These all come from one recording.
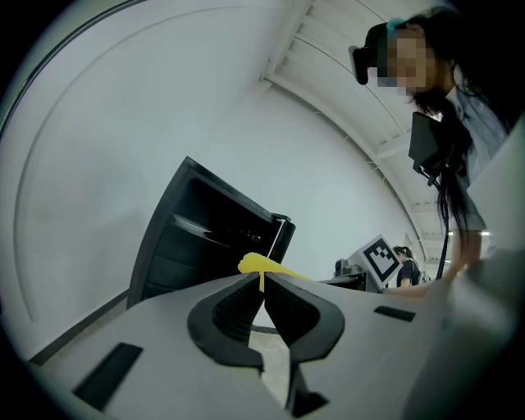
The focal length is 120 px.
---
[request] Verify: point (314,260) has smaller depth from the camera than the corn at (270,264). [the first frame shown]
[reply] No.
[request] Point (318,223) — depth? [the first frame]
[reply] Around 47.6 inches.
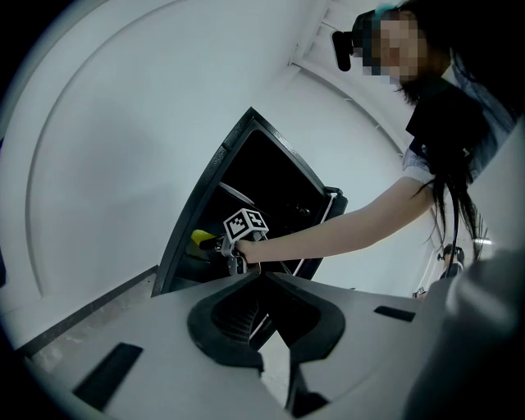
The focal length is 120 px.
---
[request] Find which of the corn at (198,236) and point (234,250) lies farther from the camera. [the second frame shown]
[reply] That's the corn at (198,236).
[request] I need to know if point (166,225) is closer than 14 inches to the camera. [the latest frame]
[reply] No.
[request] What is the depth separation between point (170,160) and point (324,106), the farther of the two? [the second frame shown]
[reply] By about 17.2 inches.
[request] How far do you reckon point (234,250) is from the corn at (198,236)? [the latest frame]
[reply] 5.9 inches or so.
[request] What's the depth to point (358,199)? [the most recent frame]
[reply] Around 43.0 inches.
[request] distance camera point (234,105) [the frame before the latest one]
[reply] The depth is 41.6 inches.
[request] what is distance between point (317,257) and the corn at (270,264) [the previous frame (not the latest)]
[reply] That's roughly 47.4 inches.
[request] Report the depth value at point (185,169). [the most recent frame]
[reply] Its depth is about 23.3 inches.
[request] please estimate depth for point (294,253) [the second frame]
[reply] 9.5 inches or so.
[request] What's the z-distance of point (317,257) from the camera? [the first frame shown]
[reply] Somewhere near 46.2 inches.
